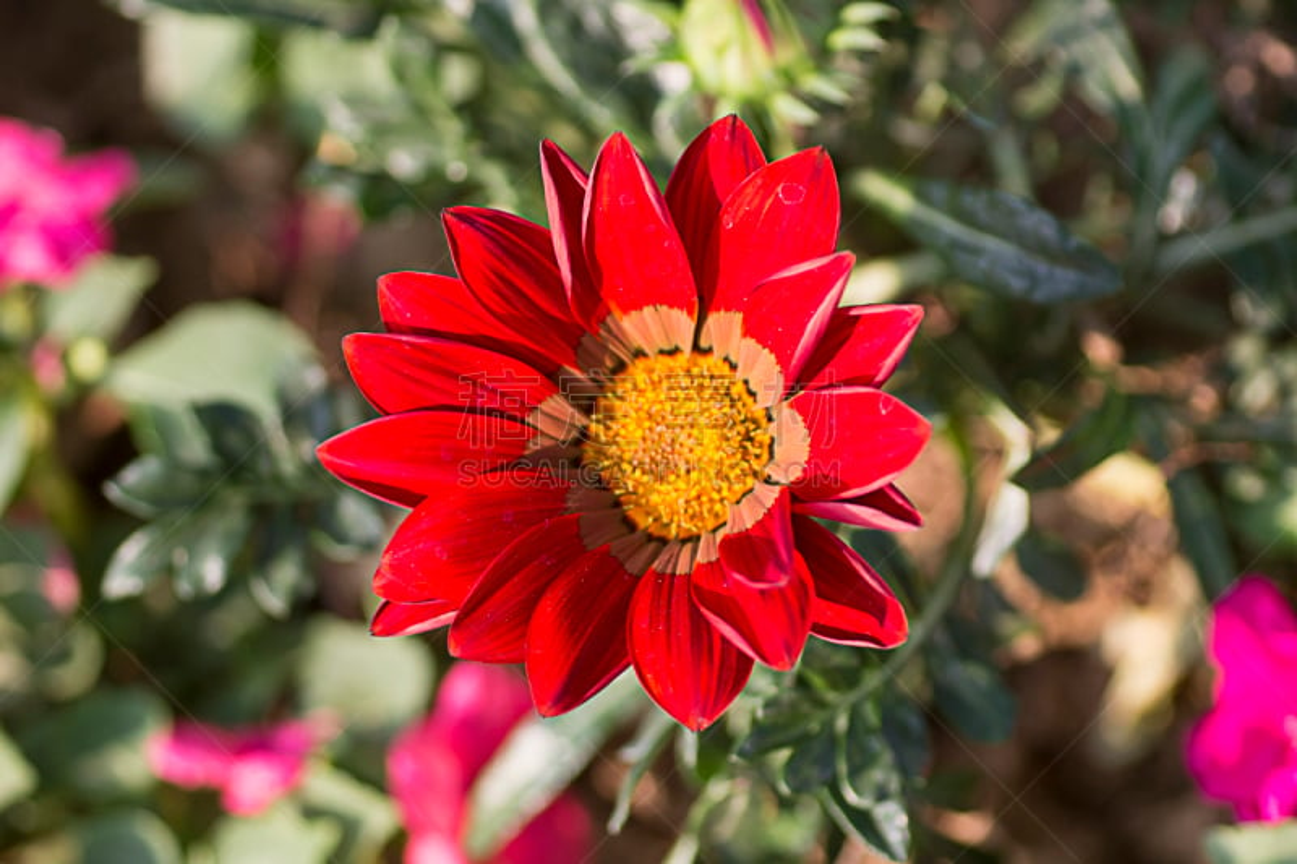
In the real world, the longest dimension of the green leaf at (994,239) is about 3.7 cm.
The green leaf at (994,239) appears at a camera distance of 23.4 cm.
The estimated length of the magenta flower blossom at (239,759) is 3.0 cm.
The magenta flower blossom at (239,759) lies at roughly 28.3 cm from the camera.
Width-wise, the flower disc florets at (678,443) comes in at 2.2 cm.
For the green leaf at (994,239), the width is 1.2 cm.
